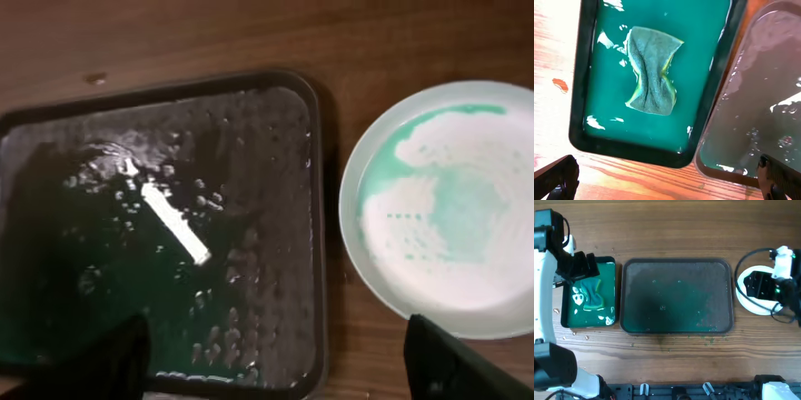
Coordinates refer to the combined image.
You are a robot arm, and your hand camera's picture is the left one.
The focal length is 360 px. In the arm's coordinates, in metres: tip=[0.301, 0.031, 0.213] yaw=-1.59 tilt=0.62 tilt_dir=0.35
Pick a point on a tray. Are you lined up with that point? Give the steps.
Tray: at (147, 233)
Where the gripper would land if it went straight down: (342, 276)
Error right in the picture ≈ -0.193 m
Error up in the picture ≈ 0.038 m
Picture right, in the arm's axes = (cos(yaw), sin(yaw)) = (cos(-1.59), sin(-1.59)) = (-0.019, -1.000)
Picture up, in the arm's axes = (-sin(yaw), cos(yaw)) = (1.000, -0.019)
Move = error right · picture right + error up · picture up = -0.193 · (-0.019, -1.000) + 0.038 · (1.000, -0.019) = (0.042, 0.192) m
New position = tip + move = (0.301, 0.031) + (0.042, 0.192) = (0.343, 0.223) m
Distance to move = √(0.042² + 0.192²) = 0.197 m
Lined up (within 0.02 m)? 0.197 ≥ 0.02, so no
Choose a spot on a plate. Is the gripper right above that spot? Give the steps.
Plate: at (481, 211)
Where the gripper would land if it went straight down: (342, 276)
Error right in the picture ≈ 0.107 m
Error up in the picture ≈ 0.051 m
Picture right, in the arm's axes = (cos(yaw), sin(yaw)) = (cos(-1.59), sin(-1.59)) = (-0.019, -1.000)
Picture up, in the arm's axes = (-sin(yaw), cos(yaw)) = (1.000, -0.019)
Move = error right · picture right + error up · picture up = 0.107 · (-0.019, -1.000) + 0.051 · (1.000, -0.019) = (0.049, -0.108) m
New position = tip + move = (0.301, 0.031) + (0.049, -0.108) = (0.350, -0.077) m
Distance to move = √(0.049² + (-0.108)²) = 0.119 m
Lined up (within 0.02 m)? 0.119 ≥ 0.02, so no
